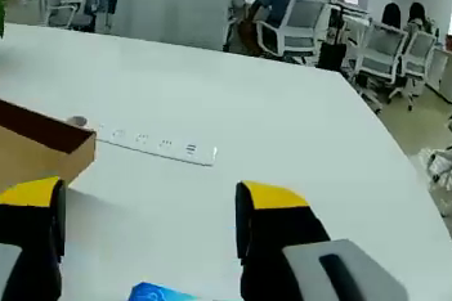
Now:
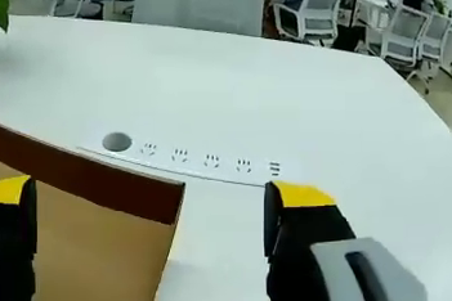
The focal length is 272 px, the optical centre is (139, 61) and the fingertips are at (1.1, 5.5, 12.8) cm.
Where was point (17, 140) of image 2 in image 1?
[18, 112]
